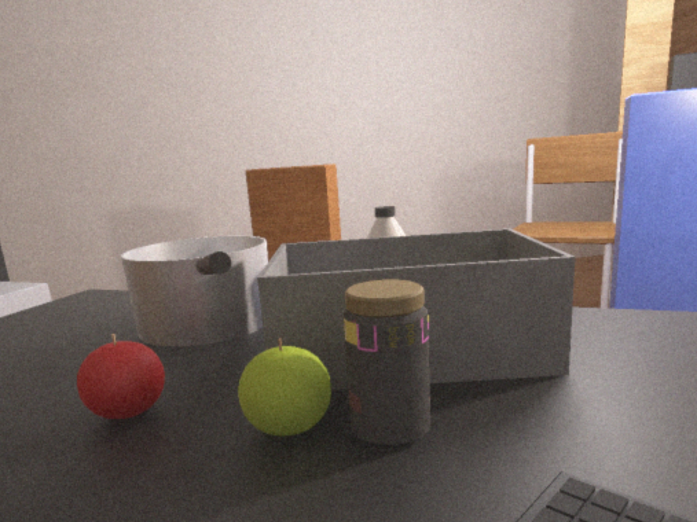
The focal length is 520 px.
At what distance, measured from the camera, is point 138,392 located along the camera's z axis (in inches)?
18.06

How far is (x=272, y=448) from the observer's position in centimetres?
41.3

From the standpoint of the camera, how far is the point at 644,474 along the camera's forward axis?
1.146 ft

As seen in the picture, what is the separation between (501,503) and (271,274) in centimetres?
31.8

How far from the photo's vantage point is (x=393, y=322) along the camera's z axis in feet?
1.245

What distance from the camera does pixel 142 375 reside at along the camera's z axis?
1.517ft

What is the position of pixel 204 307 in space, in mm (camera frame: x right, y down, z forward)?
(-187, 61, 667)

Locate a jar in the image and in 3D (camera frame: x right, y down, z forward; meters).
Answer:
(388,361), at (0.029, 0.076, 0.383)

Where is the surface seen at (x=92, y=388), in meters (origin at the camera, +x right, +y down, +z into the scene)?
(-0.226, 0.113, 0.449)

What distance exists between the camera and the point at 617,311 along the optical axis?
701 mm

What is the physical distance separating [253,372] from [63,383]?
0.297m

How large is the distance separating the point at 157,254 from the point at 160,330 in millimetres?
171

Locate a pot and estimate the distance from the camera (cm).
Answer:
[193,296], 66.1 cm

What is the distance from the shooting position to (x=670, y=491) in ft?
1.085

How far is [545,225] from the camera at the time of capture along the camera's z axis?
241.7 cm
